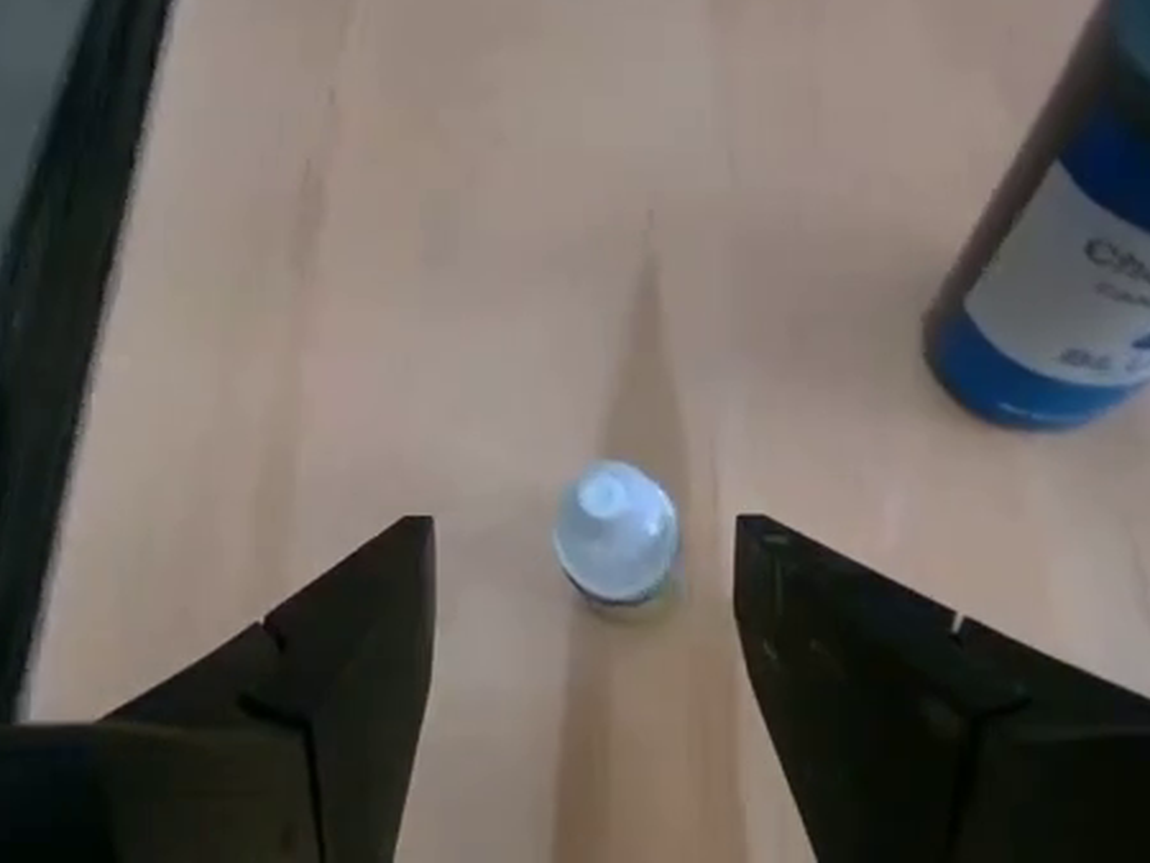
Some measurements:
Input: Width across the tiny white-capped bottle at (614, 537), please. Give it in centimeters.
Output: 1.7 cm.
Input: From where this photo was taken, how far away is the tiny white-capped bottle at (614, 537)? Give it in centimeters.
Output: 10.8 cm.
Input: Depth of the desk at (448, 248) from the viewer? Give it in centimeters.
Output: 17.8 cm.
Input: What's the z-distance of the blue bottle at (1141, 187) from the camera? Give it in centimeters.
Output: 8.9 cm.
Input: I'm wondering how far the blue bottle at (1141, 187) is from the desk at (448, 248). Give it in centimeters.
Output: 12.2 cm.
